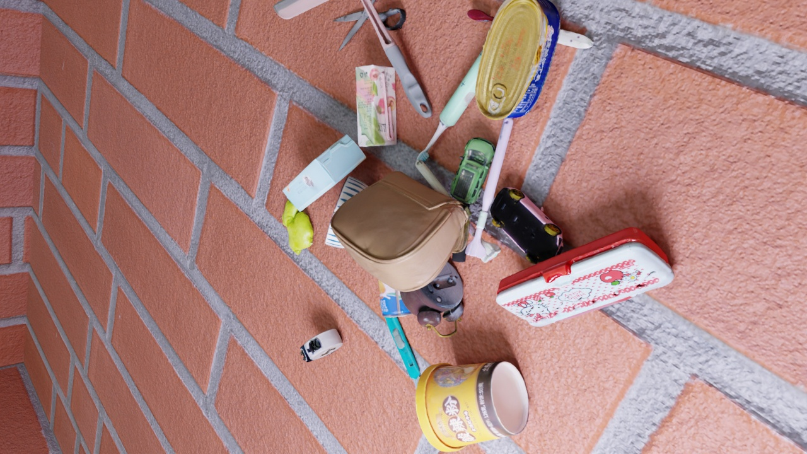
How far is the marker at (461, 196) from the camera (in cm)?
82.2
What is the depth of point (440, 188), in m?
0.80
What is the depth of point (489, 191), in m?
0.75
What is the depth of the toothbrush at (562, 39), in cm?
72.8
